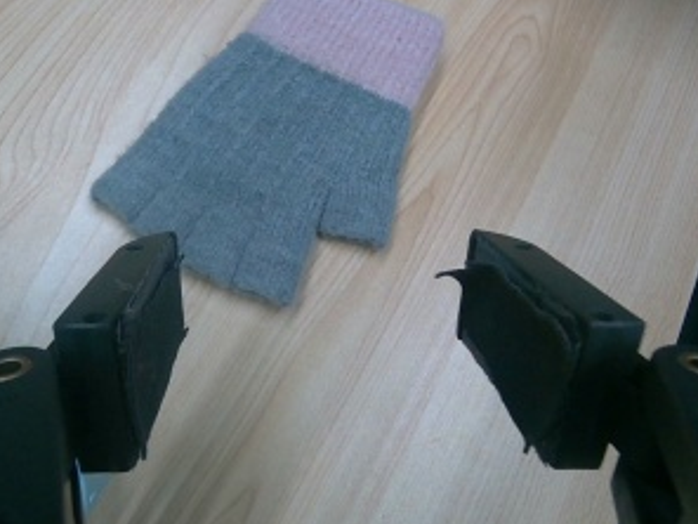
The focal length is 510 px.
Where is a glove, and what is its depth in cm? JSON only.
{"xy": [260, 166], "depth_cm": 21.1}
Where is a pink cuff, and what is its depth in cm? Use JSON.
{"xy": [361, 36], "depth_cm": 22.7}
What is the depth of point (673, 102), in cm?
25.3
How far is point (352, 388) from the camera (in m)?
0.196
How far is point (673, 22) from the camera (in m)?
0.269
